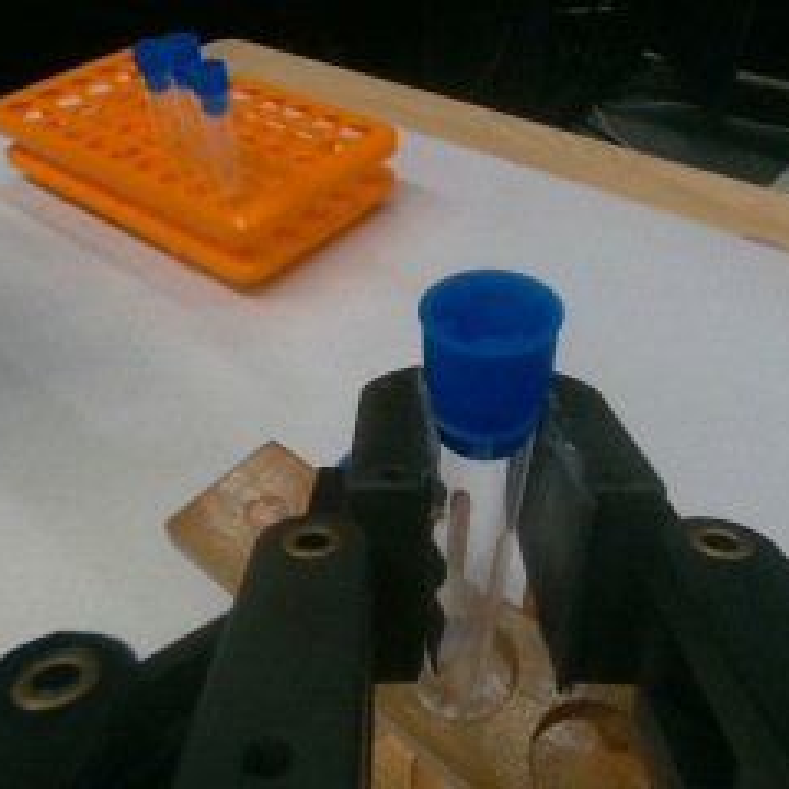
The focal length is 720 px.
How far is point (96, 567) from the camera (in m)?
0.260
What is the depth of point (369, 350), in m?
0.338
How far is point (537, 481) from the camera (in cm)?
8.4
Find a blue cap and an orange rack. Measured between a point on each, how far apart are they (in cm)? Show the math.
Blue cap: at (488, 310), depth ≈ 7.1 cm
Orange rack: at (313, 149), depth ≈ 38.3 cm
Gap in the image plane ≈ 13.5 cm
Depth gap = 38.3 − 7.1 = 31.2 cm
Straight-line distance = √(gap in the image plane² + depth gap²) = √(13.5² + 31.2²) = 34.0 cm
